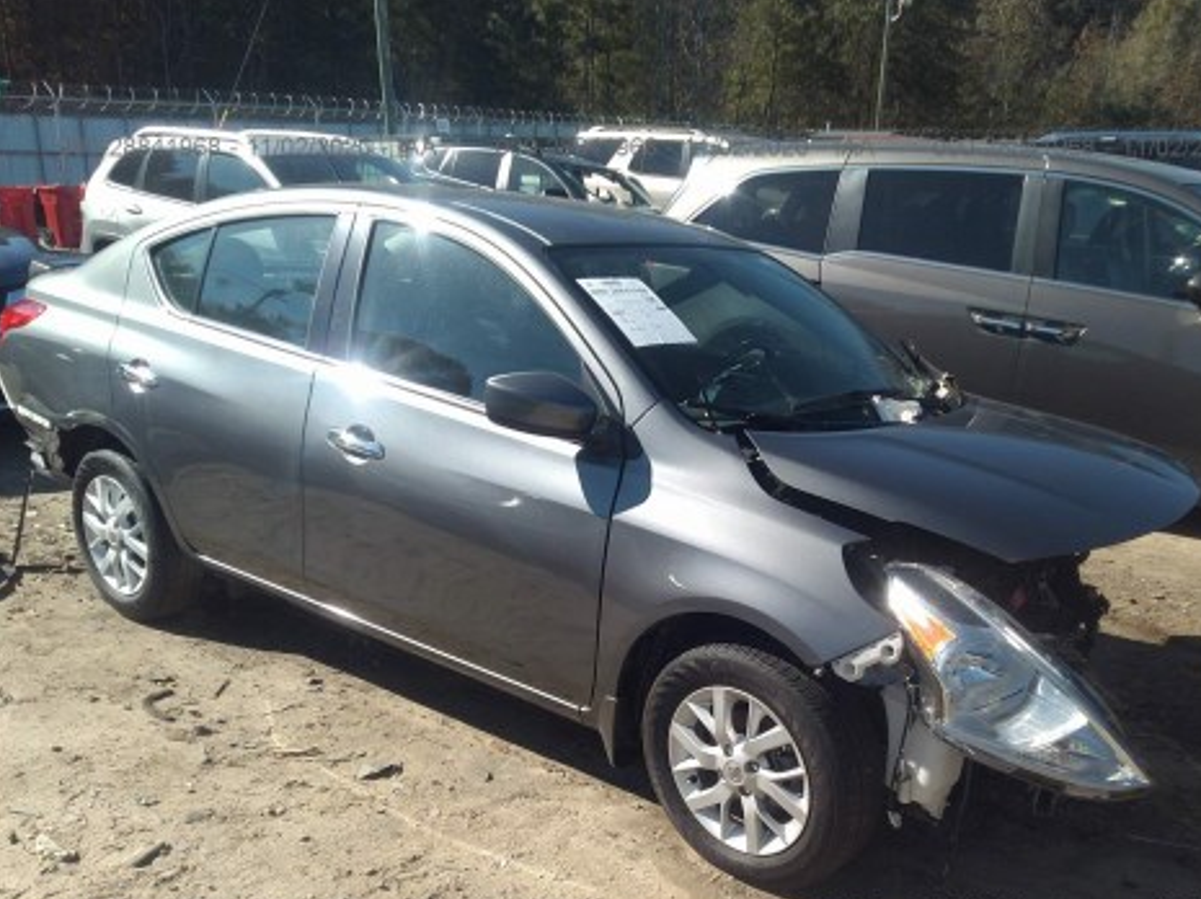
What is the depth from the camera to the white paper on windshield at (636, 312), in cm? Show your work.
Opposite edges: (577, 280), (696, 341)
Real size across the view ≈ 40.1 cm
Size in pixels = √((696 − 577)² + (341 − 280)²) = 134 px
Focal length ≈ 1290 px
Distance = focal length × real size / size in pixels = 1290 × 40.1 / 134 = 386.0 cm
